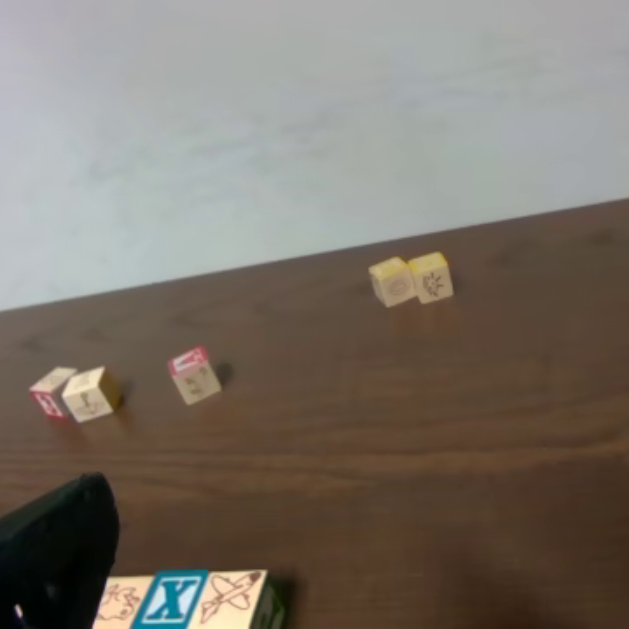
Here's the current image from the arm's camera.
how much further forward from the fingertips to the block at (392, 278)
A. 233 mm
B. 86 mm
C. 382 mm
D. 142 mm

C

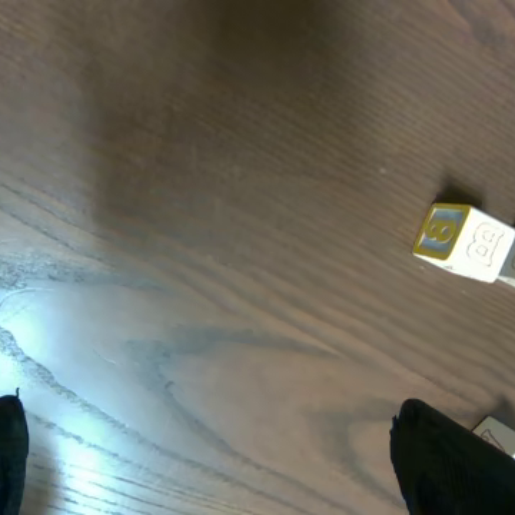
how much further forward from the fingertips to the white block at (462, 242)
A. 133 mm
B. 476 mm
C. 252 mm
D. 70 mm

A

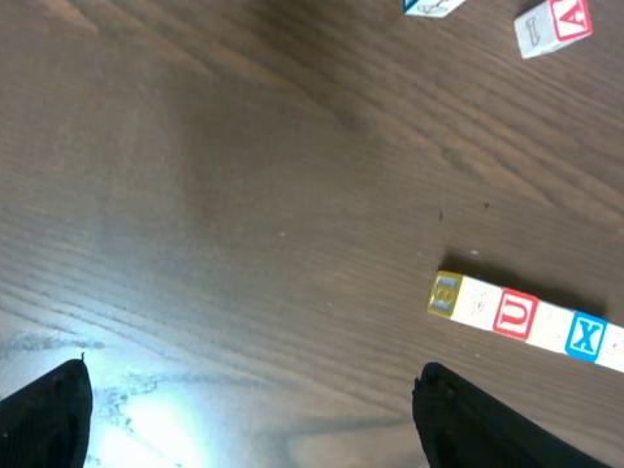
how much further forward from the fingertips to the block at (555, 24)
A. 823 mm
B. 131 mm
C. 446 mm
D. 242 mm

D

